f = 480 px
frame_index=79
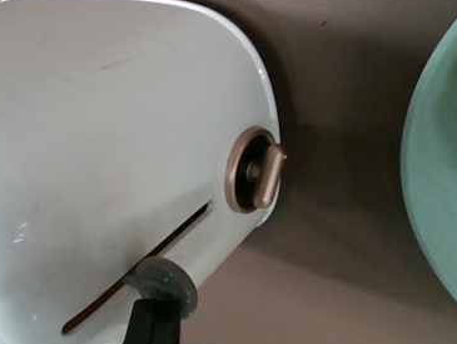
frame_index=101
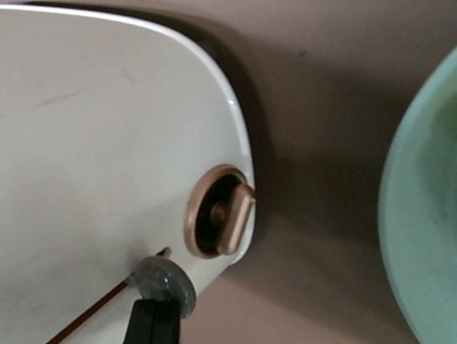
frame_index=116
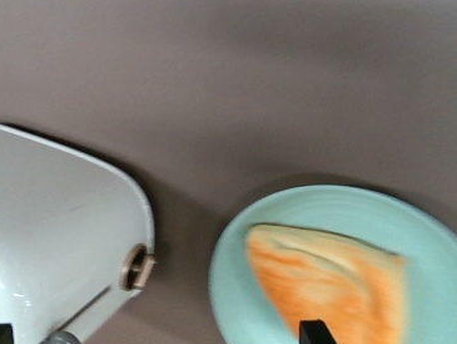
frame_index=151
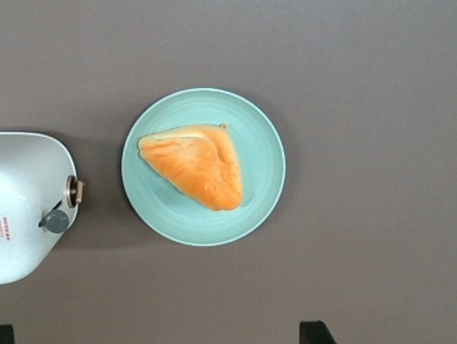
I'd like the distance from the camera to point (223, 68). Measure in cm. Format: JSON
{"result_cm": 57.8}
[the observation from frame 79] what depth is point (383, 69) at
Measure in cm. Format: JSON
{"result_cm": 20.8}
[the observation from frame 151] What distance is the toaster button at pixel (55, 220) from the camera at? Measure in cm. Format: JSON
{"result_cm": 47.2}
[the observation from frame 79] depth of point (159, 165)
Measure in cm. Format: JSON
{"result_cm": 17.3}
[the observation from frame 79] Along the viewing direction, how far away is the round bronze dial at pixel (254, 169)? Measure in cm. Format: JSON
{"result_cm": 21.5}
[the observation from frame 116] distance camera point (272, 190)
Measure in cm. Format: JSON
{"result_cm": 36.7}
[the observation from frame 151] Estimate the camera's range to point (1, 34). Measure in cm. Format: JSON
{"result_cm": 55.5}
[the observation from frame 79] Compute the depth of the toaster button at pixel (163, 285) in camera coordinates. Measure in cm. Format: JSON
{"result_cm": 15.8}
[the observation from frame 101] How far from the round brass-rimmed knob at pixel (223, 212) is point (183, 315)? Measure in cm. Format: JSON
{"result_cm": 5.4}
